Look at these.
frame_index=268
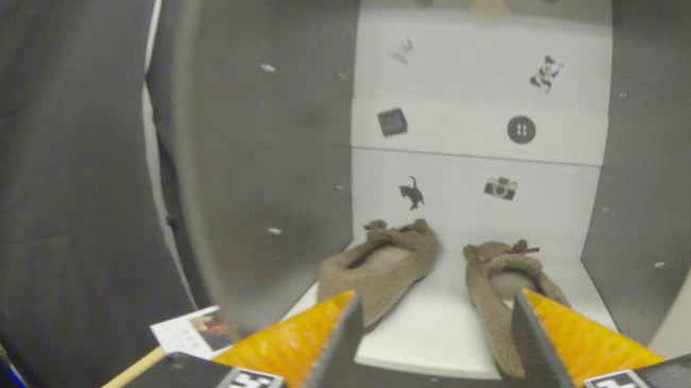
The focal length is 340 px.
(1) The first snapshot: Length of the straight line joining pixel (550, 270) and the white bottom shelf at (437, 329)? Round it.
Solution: 20 centimeters
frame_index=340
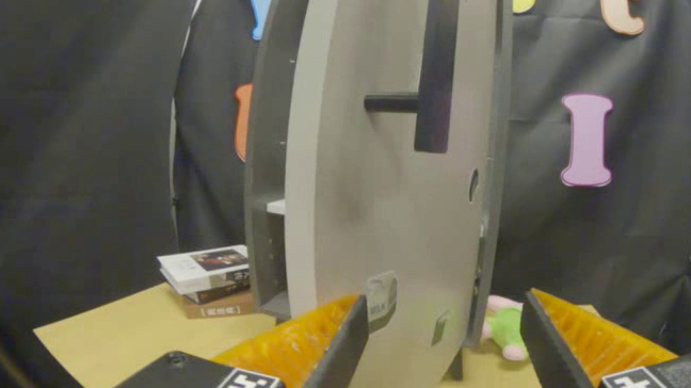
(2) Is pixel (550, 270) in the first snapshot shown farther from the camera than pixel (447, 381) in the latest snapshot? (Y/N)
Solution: N
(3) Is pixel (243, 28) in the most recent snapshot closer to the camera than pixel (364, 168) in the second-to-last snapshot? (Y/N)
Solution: N
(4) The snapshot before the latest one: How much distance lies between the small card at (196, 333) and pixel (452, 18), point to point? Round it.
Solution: 72 centimeters
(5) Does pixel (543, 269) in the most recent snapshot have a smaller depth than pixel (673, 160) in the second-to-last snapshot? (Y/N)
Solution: N
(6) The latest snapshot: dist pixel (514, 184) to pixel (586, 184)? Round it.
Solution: 21 centimeters
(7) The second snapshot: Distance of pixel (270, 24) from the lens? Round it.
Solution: 49 centimeters
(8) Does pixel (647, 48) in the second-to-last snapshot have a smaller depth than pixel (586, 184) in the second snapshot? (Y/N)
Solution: Y
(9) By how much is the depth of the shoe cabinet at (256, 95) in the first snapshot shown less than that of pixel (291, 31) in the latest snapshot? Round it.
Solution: 27 centimeters
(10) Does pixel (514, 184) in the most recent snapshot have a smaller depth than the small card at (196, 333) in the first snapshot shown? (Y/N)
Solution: N
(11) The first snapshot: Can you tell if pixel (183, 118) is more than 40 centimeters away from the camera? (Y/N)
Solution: N
